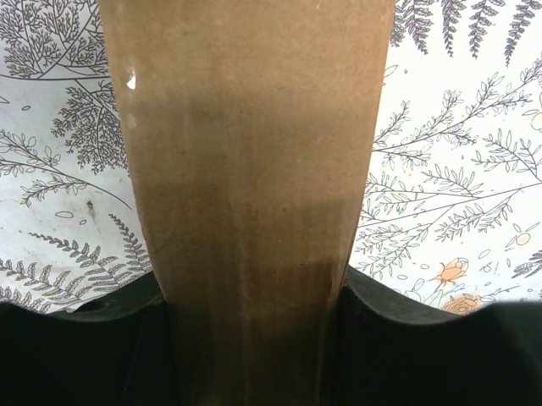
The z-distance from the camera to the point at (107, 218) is 0.173m.
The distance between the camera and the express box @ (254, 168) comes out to 0.080m.
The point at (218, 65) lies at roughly 0.072m from the camera.
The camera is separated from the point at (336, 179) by 0.086m.
